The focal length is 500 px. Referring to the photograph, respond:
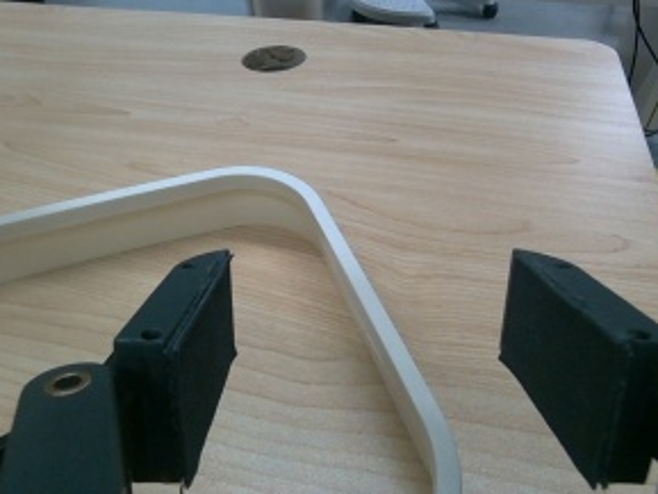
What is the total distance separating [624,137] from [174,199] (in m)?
0.247

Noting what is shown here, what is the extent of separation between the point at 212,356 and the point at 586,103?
1.008 feet

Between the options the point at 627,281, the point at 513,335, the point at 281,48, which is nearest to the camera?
the point at 513,335

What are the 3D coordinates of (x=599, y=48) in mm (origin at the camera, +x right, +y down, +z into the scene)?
(201, -147, 367)

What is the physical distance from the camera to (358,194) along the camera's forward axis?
252mm

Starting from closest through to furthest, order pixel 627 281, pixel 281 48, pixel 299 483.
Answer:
pixel 299 483
pixel 627 281
pixel 281 48

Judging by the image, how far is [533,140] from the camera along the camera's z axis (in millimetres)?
282

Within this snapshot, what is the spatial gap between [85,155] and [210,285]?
0.796 ft

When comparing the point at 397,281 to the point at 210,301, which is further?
the point at 397,281

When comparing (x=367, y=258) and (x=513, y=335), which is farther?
(x=367, y=258)

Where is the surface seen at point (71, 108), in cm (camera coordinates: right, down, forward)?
(-17.3, -9.3, 33.1)

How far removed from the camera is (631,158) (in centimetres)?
26.5

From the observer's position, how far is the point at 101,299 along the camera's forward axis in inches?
8.10

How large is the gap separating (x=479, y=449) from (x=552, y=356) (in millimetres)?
85

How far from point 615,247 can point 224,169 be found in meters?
0.175

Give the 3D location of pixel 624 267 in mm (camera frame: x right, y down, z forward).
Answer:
(126, 9, 209)

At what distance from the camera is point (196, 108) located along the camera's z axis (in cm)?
32.5

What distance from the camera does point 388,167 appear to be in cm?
26.8

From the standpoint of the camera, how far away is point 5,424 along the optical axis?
6.54 inches

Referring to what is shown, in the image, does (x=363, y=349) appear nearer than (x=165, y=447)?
No

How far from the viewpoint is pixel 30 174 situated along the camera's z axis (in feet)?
0.904

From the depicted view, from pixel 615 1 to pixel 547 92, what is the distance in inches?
45.57

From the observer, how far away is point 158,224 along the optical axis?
0.222 metres
